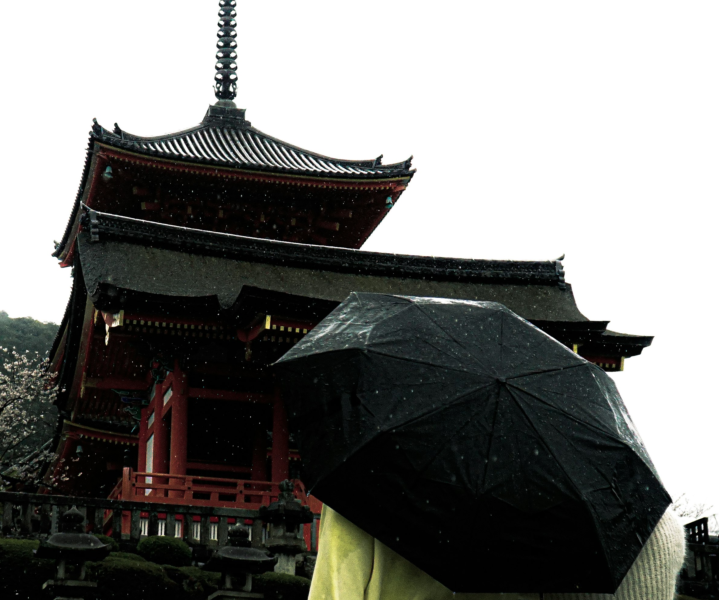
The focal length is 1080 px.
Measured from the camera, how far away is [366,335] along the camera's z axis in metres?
3.00

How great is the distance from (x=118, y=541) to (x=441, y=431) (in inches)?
441

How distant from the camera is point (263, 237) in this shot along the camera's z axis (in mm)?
25012

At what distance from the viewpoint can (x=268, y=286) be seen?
2035 centimetres

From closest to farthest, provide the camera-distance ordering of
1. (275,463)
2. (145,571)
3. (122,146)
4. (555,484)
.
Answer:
(555,484), (145,571), (275,463), (122,146)

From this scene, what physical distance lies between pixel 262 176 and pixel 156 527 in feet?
37.0

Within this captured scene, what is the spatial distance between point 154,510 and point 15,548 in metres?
2.39

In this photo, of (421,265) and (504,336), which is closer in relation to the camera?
(504,336)

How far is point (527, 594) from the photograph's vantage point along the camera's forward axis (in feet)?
9.58

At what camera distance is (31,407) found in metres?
41.9

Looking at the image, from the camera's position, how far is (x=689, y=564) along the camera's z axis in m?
16.6

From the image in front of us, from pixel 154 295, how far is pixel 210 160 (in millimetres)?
7007

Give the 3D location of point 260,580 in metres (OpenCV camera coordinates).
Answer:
(-1.14, 3.23, 12.32)

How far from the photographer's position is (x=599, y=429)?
3.00 meters

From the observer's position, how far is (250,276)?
67.9 feet

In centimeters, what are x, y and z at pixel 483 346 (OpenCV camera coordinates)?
(35, 13, 311)

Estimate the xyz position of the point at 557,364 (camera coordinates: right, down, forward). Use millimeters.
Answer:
(563, 186, 3144)

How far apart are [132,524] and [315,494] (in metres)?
12.0

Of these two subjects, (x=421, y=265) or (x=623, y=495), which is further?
(x=421, y=265)

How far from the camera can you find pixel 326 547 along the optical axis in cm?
277

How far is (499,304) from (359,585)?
34.7 inches

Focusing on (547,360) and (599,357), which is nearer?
(547,360)

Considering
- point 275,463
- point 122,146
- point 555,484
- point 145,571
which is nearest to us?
point 555,484
